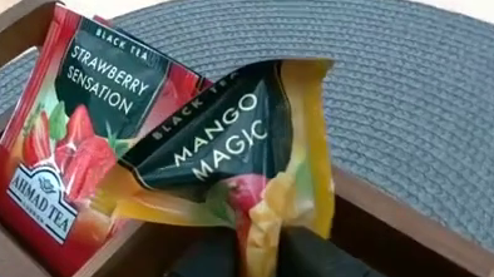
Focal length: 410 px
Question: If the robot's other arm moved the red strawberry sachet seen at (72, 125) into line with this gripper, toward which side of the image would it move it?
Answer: right

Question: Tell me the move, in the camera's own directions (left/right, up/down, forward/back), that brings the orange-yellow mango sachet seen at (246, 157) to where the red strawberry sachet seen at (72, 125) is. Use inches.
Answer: left 2.0, up 0.4 and forward 1.3

